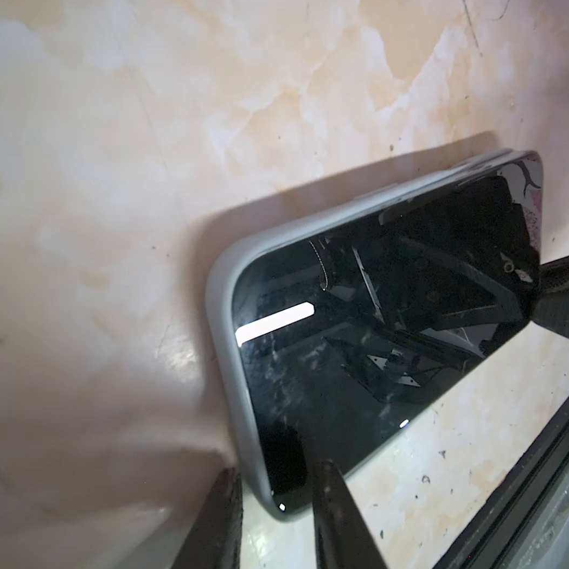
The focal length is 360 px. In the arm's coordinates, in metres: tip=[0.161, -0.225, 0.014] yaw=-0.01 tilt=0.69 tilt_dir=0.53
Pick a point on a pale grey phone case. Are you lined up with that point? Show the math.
Pale grey phone case: pixel (226, 333)
Where the gripper would land if lowered vertically: (271, 492)
Gap right in the image ≈ -0.013 m
Gap up in the image ≈ 0.042 m
Image right, in the arm's axes = (cos(yaw), sin(yaw)) = (cos(-0.01), sin(-0.01)) = (1.000, -0.010)
Image up, in the arm's axes = (-sin(yaw), cos(yaw)) = (0.010, 1.000)
Move = gap right × image right + gap up × image up = -0.013 × (1.000, -0.010) + 0.042 × (0.010, 1.000) = (-0.013, 0.042) m
New position = tip + move = (0.161, -0.225) + (-0.013, 0.042) = (0.148, -0.183) m
Distance to move = √((-0.013)² + 0.042²) = 0.044 m
Lined up (within 0.02 m)? 0.044 ≥ 0.02, so no
